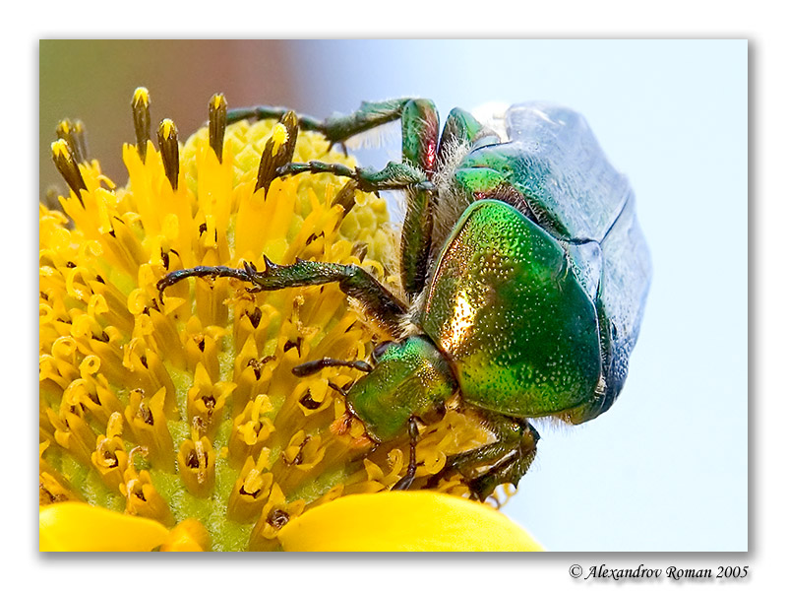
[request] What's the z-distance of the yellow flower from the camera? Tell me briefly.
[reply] I'd say 4.8 centimetres.
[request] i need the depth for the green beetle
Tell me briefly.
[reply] Its depth is about 4.6 centimetres.
